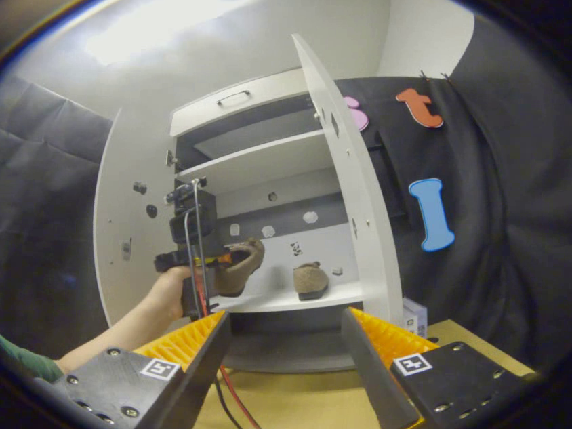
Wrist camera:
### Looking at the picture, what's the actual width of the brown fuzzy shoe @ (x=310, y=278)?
Approx. 8.2 centimetres.

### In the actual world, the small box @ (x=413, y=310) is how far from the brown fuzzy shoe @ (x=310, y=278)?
Approx. 29.9 centimetres.

